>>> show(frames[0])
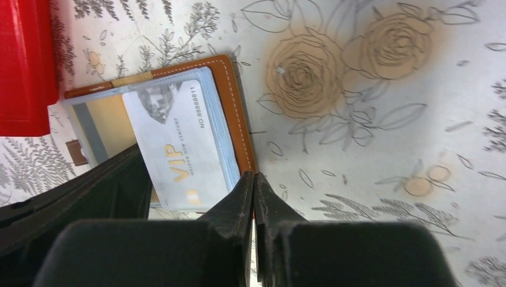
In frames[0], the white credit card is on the left.
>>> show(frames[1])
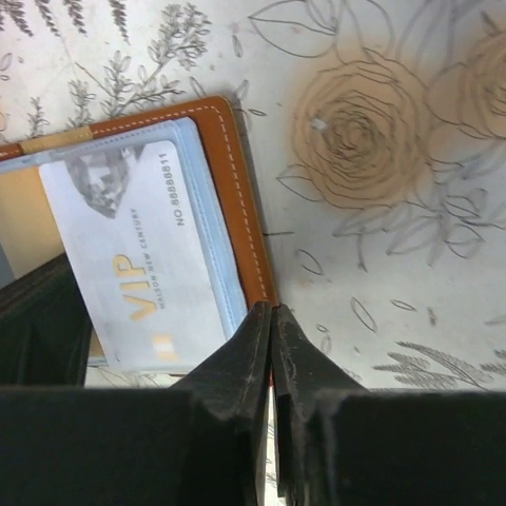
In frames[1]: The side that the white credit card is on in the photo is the left.
